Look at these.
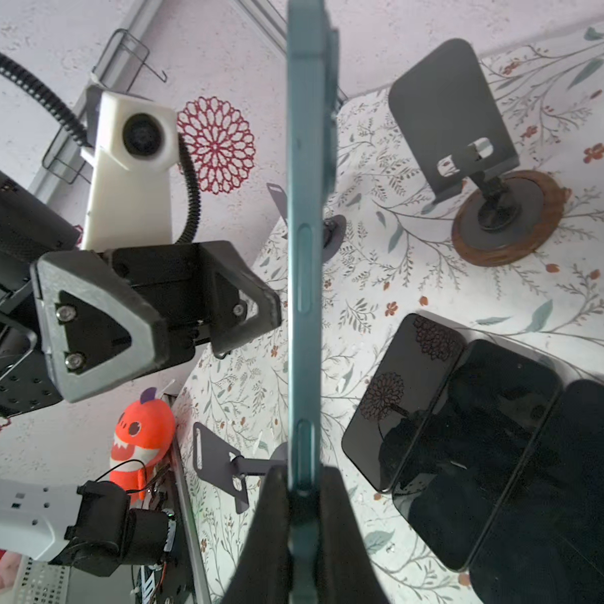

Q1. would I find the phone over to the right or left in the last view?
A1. right

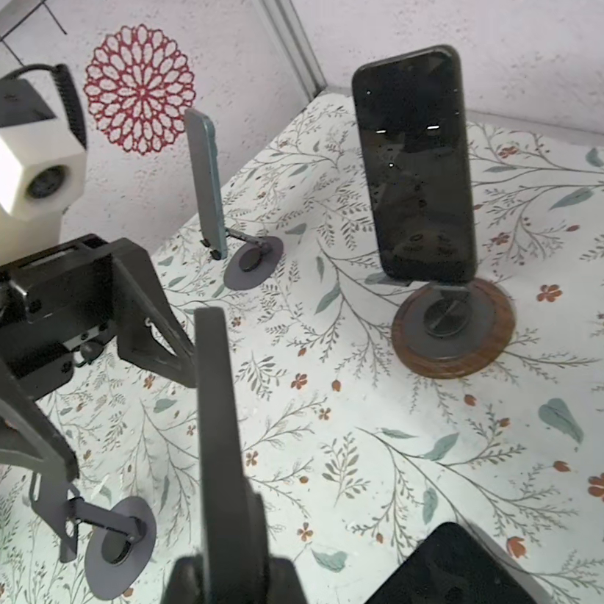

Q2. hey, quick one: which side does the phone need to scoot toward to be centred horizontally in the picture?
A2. left

